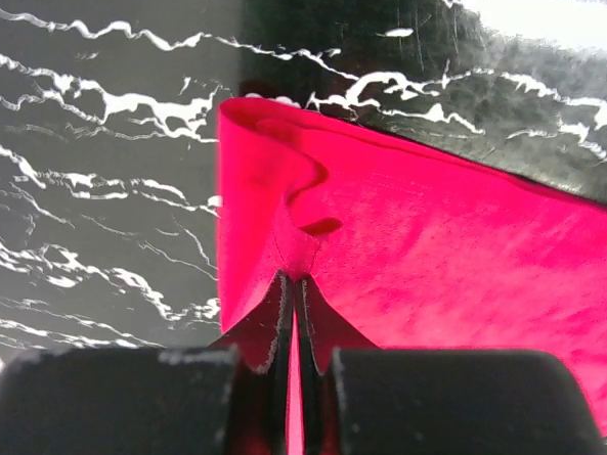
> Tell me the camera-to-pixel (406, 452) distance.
29 mm.
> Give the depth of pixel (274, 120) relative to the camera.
193 mm.
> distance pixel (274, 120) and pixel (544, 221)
144 mm.
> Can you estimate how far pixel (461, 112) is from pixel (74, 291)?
332 mm.
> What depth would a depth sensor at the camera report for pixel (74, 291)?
342 mm.
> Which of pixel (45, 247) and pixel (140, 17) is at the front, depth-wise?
Pixel (140, 17).
